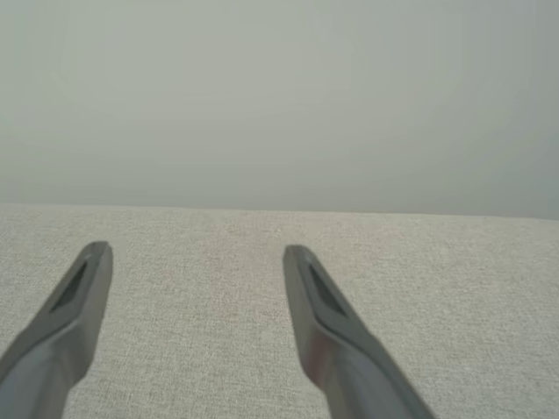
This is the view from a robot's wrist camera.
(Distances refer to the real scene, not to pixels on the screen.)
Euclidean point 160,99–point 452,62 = 39.2 centimeters
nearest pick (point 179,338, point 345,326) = Point 345,326
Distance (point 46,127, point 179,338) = 52.9 centimeters
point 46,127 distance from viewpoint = 65.2 centimeters
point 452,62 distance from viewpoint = 60.3 centimeters
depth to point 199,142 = 66.2 centimeters
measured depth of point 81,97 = 62.4 centimeters
